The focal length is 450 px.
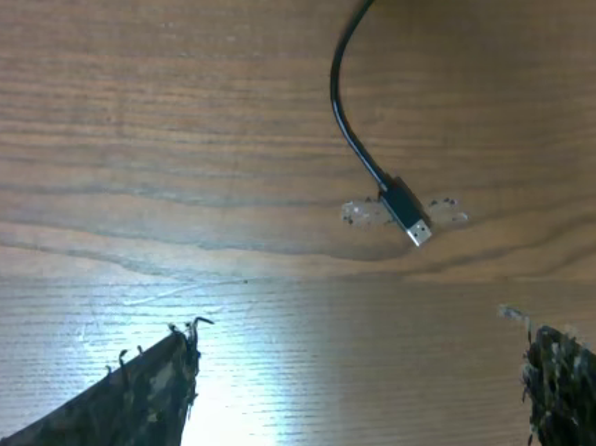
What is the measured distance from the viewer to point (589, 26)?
0.860 feet

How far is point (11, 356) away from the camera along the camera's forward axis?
0.281m

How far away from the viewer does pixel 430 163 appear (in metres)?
0.273

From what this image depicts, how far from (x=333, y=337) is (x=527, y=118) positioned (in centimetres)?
18.8

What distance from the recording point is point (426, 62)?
10.33 inches

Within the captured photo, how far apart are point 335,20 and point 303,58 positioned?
2.9cm

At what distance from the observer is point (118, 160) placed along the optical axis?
265 mm

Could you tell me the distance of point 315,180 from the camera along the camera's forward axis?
0.272m

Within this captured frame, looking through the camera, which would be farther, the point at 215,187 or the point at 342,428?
the point at 342,428

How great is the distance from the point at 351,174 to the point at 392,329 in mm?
105

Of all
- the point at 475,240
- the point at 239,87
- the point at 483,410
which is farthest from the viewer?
the point at 483,410

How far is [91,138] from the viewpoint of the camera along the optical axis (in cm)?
26.2

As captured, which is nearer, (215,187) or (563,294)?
(215,187)

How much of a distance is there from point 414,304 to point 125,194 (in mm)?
189

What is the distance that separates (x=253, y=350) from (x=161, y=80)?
0.169 metres

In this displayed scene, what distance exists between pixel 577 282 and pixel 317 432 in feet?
0.672

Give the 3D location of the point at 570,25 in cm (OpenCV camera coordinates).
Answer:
(17.2, -12.5, 26.2)

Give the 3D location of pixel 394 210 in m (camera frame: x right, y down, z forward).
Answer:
(0.060, -0.008, 0.271)

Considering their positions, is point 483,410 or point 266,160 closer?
point 266,160

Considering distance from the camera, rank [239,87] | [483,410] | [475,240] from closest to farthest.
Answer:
[239,87] < [475,240] < [483,410]

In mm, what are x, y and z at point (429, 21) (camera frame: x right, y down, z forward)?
(79, -121, 258)

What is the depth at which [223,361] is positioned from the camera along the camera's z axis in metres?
0.288

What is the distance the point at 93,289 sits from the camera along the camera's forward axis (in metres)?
0.277
